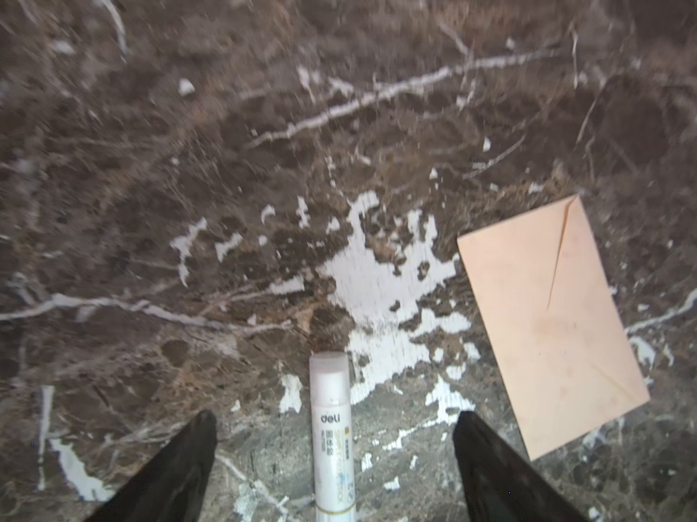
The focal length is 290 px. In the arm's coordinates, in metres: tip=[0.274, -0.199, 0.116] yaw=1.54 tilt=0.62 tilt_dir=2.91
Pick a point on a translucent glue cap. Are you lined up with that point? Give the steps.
Translucent glue cap: pixel (329, 363)
Going straight down, the gripper lands at: (310, 367)
Offset right in the image ~ 0.011 m
Offset up in the image ~ 0.003 m
Image right, in the arm's axes = (cos(yaw), sin(yaw)) = (cos(1.54), sin(1.54)) = (0.031, 1.000)
Image up, in the arm's axes = (-sin(yaw), cos(yaw)) = (-1.000, 0.031)
Move = offset right * image right + offset up * image up = 0.011 * (0.031, 1.000) + 0.003 * (-1.000, 0.031) = (-0.003, 0.011) m
New position = tip + move = (0.274, -0.199) + (-0.003, 0.011) = (0.271, -0.188) m
Distance to move = sqrt((-0.003)**2 + 0.011**2) = 0.011 m
Lined up (within 0.02 m)? 0.011 < 0.02, so yes
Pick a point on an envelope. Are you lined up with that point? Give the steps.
Envelope: pixel (570, 370)
Going straight down, the gripper lands at: (310, 367)
Offset right in the image ~ 0.197 m
Offset up in the image ~ -0.010 m
Image right, in the arm's axes = (cos(yaw), sin(yaw)) = (cos(1.54), sin(1.54)) = (0.031, 1.000)
Image up, in the arm's axes = (-sin(yaw), cos(yaw)) = (-1.000, 0.031)
Move = offset right * image right + offset up * image up = 0.197 * (0.031, 1.000) + (-0.010) * (-1.000, 0.031) = (0.016, 0.197) m
New position = tip + move = (0.274, -0.199) + (0.016, 0.197) = (0.290, -0.002) m
Distance to move = sqrt(0.016**2 + 0.197**2) = 0.198 m
Lined up (within 0.02 m)? 0.198 >= 0.02, so no
